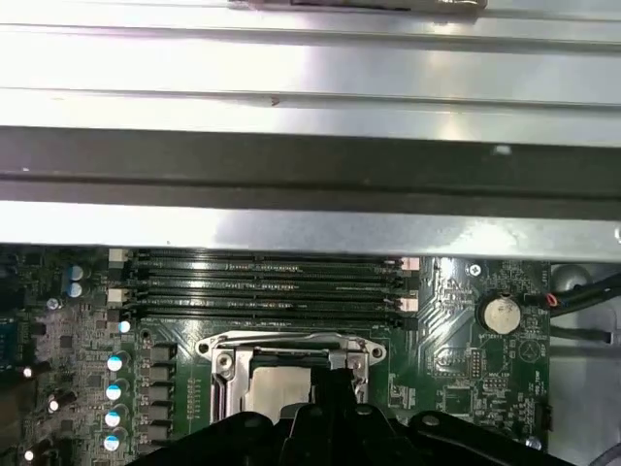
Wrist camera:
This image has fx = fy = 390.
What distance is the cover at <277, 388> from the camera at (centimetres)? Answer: 19.9
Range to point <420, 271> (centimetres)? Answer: 21.0
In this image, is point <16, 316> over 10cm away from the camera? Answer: Yes.
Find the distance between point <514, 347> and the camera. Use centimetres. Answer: 21.0
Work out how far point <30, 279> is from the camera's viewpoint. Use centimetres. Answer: 20.7
